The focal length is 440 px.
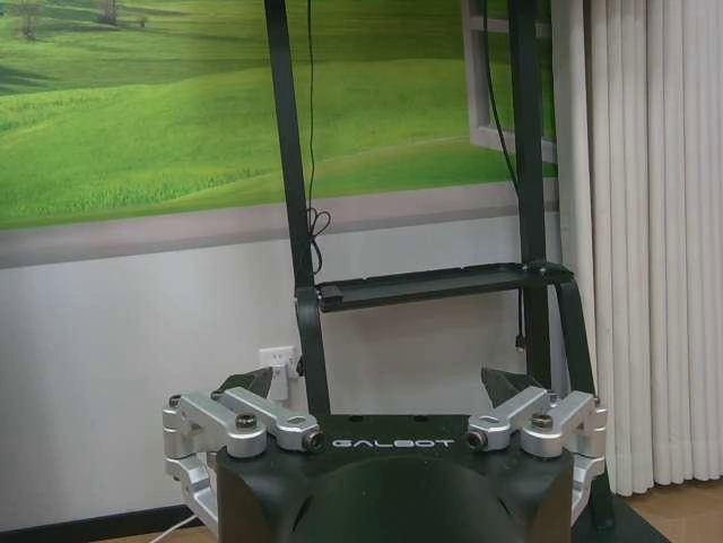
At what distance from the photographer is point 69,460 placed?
3.423 feet

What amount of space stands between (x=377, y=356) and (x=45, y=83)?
95.4cm

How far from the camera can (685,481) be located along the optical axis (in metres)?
1.07

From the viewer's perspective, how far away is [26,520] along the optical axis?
1.05 m

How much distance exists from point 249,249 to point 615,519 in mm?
939

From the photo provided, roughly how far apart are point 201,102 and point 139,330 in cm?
53.9

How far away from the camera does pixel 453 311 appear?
1.09 metres

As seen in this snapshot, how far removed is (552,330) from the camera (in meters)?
1.05

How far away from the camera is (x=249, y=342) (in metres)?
1.05

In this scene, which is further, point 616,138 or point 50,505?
point 50,505

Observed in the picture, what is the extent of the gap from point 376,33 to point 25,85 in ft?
2.51

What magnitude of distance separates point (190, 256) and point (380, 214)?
44.9 cm

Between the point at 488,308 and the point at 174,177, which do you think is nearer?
the point at 174,177

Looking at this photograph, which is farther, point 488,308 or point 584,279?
point 488,308

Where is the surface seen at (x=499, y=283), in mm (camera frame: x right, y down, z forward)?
(263, 16, 808)

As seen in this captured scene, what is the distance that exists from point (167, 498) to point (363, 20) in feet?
4.01

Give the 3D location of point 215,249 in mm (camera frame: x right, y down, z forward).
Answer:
(-324, -58, 1016)

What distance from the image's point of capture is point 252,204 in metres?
1.01

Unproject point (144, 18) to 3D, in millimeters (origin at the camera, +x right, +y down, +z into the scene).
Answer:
(-456, -550, 941)

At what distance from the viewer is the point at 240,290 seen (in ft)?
3.39

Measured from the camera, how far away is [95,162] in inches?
38.03
